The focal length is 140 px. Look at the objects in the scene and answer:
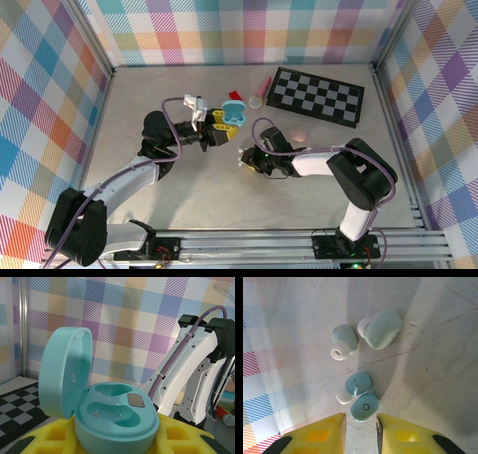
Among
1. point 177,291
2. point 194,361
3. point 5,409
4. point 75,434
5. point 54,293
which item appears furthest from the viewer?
point 54,293

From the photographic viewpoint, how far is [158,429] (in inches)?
2.62

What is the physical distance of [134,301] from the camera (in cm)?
66.4

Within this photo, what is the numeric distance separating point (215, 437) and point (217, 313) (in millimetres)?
531

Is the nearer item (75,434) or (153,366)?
(75,434)

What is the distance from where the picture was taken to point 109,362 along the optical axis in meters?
0.761

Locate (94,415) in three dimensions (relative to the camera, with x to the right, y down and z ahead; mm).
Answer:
(-10, 24, 71)

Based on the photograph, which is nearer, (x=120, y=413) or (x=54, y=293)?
(x=120, y=413)

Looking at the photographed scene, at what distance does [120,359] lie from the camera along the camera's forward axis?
29.53 inches

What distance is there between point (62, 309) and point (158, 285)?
0.464m

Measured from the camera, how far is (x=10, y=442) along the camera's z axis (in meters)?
0.395

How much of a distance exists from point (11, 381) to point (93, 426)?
2.612ft

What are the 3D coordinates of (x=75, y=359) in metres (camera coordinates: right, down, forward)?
(-0.023, -0.004, 0.083)

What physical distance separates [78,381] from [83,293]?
689mm

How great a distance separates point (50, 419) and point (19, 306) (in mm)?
552

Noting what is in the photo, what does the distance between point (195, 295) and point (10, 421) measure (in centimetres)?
83.8

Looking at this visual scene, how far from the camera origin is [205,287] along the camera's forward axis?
62.0cm

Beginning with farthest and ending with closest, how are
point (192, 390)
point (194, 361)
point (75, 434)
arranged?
point (192, 390) → point (194, 361) → point (75, 434)

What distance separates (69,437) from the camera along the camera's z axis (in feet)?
0.202

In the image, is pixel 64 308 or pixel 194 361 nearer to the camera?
pixel 194 361

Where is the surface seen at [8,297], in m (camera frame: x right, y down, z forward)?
(-0.471, -0.301, 0.627)

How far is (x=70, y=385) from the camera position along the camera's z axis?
8.1 centimetres

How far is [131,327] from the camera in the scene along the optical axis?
70.0 centimetres
